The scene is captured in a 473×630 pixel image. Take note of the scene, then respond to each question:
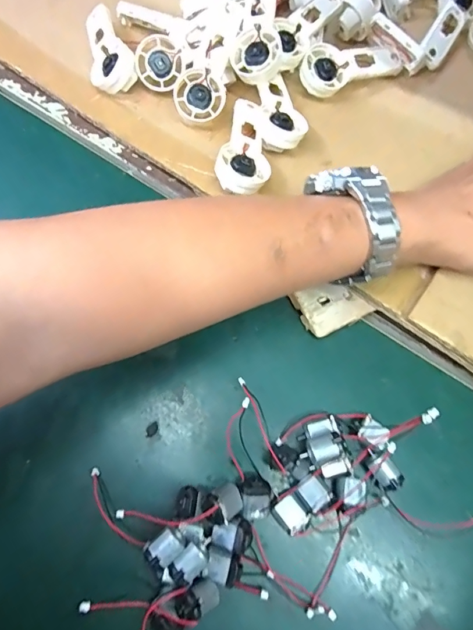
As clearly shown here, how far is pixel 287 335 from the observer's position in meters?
0.319

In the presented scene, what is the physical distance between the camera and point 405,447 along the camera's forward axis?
30.1 cm

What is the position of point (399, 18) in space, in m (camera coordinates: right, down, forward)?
(0.155, -0.281, 0.409)

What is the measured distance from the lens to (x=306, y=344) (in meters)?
0.318

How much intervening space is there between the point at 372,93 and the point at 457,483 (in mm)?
319

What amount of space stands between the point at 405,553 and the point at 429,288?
0.581ft

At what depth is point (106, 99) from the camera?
0.361 metres

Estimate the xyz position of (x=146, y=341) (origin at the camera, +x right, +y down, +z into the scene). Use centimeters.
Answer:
(-4.6, 1.4, 21.9)

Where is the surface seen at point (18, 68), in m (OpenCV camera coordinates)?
(-0.191, -0.216, 0.373)

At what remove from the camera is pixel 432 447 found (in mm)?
304

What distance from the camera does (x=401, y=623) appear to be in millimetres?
271

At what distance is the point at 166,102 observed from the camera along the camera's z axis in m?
0.367

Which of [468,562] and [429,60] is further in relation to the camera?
[429,60]

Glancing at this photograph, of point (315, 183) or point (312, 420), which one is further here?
point (312, 420)

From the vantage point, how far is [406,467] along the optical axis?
0.968 ft

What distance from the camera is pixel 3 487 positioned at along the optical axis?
288 mm

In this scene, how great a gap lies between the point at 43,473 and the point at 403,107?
1.317ft

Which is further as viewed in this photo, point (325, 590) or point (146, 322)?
point (325, 590)

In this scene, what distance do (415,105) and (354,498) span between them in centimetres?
32.0

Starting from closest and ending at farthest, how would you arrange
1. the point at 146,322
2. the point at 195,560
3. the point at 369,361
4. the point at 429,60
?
the point at 146,322 → the point at 195,560 → the point at 369,361 → the point at 429,60

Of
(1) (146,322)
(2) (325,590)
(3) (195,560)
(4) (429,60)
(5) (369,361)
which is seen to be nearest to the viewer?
(1) (146,322)

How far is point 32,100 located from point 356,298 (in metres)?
0.322

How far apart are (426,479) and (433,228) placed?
6.57 inches
